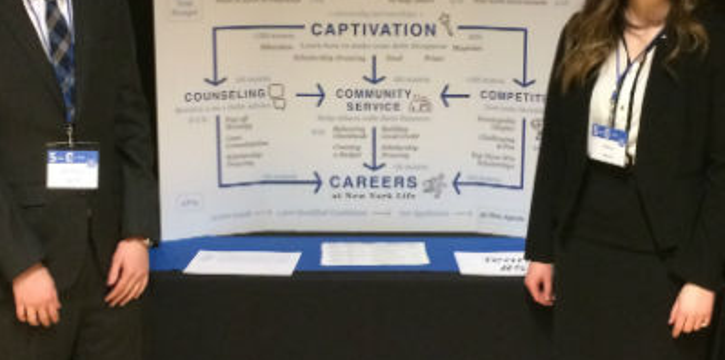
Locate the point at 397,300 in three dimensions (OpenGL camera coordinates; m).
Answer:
(0.09, -0.32, -2.53)

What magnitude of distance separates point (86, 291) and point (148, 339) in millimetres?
401

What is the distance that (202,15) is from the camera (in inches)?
108

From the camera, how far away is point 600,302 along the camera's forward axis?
7.11 ft

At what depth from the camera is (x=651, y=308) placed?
2121 millimetres

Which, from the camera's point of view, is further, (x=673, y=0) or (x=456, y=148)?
(x=456, y=148)

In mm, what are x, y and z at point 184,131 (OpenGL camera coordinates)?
(-526, 142, -2777)

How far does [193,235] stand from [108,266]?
65 centimetres

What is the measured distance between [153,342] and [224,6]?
3.21 feet

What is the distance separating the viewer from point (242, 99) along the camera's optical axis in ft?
9.20

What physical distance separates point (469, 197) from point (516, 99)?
0.33m

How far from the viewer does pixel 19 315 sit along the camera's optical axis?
2.10 m

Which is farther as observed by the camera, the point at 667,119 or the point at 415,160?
the point at 415,160

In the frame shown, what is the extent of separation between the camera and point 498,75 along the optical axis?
279 centimetres

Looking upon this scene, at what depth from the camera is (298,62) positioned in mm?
2803

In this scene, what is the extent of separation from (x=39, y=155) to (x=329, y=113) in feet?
3.25

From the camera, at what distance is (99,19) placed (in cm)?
215

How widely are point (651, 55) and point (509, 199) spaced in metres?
0.89

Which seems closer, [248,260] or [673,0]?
[673,0]

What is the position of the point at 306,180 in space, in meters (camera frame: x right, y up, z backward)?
(-0.17, 0.00, -2.88)

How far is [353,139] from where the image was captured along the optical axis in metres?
2.85
